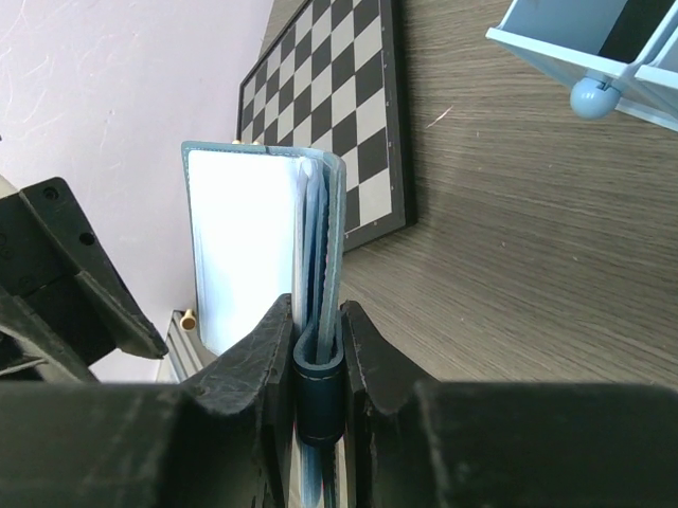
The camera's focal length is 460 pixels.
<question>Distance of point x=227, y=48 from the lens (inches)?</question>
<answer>27.5in</answer>
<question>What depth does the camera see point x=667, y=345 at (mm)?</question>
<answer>196mm</answer>
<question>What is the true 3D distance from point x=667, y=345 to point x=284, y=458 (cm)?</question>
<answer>18.5cm</answer>
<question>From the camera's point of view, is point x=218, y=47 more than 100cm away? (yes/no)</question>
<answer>no</answer>
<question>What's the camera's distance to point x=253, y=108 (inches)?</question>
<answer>23.2in</answer>
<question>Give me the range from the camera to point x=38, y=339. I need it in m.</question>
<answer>0.191m</answer>
